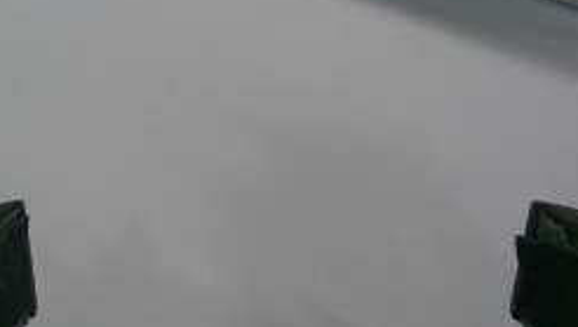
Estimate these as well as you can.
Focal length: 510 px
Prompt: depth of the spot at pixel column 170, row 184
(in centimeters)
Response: 17.0 centimeters

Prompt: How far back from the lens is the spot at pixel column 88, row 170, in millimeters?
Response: 173 millimeters

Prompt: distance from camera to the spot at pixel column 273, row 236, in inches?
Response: 6.2 inches

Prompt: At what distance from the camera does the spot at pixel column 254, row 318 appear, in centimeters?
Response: 14.1 centimeters

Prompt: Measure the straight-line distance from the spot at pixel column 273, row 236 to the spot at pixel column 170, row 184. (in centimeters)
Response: 4.0 centimeters

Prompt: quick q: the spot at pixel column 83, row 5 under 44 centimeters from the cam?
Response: yes

